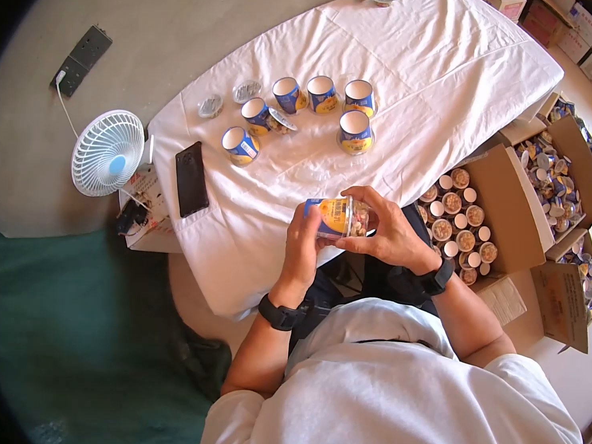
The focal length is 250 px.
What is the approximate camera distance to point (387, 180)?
38.8cm

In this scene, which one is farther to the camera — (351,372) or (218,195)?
(218,195)

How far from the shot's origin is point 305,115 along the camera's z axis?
45.5cm

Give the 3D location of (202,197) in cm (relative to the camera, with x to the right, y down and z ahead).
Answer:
(-19.3, -5.0, 47.5)

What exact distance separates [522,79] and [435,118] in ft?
1.134

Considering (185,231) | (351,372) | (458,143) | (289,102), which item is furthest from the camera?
(185,231)

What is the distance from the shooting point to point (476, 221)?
2.046 ft

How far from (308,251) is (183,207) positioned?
329 millimetres

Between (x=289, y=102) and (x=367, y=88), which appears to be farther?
(x=289, y=102)

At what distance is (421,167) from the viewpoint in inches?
14.69

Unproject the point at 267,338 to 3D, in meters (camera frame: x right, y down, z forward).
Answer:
(-0.043, 0.157, 0.306)

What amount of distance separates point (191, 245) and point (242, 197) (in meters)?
0.147

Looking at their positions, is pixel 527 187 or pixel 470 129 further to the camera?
pixel 527 187

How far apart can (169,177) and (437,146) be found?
1.855ft

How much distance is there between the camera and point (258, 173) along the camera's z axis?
454mm

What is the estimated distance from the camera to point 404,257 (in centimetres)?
28.2

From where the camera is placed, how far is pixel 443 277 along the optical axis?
0.874ft

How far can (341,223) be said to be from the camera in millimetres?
300

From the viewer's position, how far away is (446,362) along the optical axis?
204mm

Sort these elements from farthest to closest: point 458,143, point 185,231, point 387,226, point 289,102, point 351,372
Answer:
point 185,231
point 289,102
point 458,143
point 387,226
point 351,372

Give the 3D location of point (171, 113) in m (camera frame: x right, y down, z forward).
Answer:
(-0.355, -0.296, 0.570)

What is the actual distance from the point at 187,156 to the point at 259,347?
42.5cm

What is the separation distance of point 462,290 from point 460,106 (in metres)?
0.364
